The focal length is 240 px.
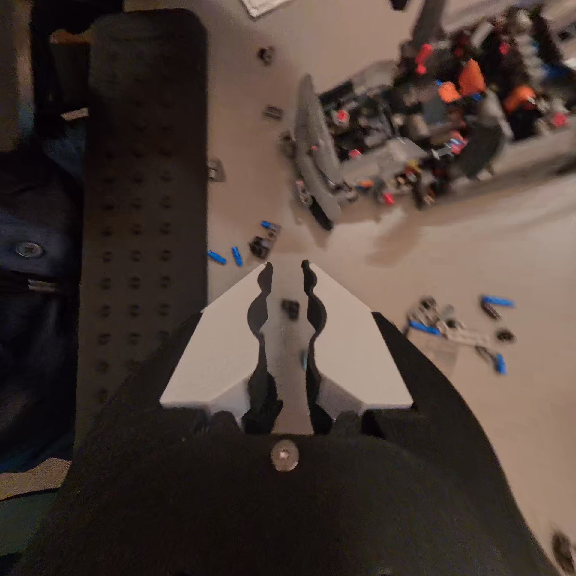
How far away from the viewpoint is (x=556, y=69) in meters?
0.15

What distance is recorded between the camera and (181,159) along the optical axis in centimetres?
19.9

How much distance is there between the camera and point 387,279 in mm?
204

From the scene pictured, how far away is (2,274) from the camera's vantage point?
0.533 feet

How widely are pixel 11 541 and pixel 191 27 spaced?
1.864 ft

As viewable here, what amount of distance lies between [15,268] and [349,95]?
0.864 feet

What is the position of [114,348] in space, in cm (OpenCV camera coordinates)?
(-13.5, 4.7, 18.7)

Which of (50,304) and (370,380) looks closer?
(370,380)

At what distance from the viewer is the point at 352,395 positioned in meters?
0.07

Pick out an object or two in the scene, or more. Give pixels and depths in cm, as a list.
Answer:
- model [405,140]: 16.4 cm
- blue pin [238,257]: 20.5 cm
- dark perforated panel [140,187]: 19.7 cm

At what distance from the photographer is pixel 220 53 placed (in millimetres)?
225

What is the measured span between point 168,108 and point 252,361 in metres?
0.23

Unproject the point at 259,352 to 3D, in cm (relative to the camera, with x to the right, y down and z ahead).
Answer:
(-0.9, 2.0, 7.7)

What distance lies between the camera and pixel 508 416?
19.1cm

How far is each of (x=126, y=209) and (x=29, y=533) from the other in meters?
0.39

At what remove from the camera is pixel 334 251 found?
0.682 feet

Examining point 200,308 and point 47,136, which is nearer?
point 200,308

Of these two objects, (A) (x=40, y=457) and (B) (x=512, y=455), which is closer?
(B) (x=512, y=455)
